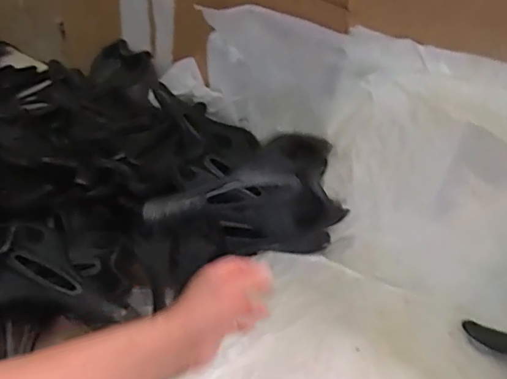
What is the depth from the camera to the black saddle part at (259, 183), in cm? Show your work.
Opposite edges: (142, 217), (340, 204)
Real size across the line of sight: about 27.1 cm
Apparent size = sqrt((340 - 142)^2 + (217 - 204)^2) = 198 px
Focal length: about 480 px
Depth = focal length * real size / apparent size = 480 * 27.1 / 198 = 65.7 cm
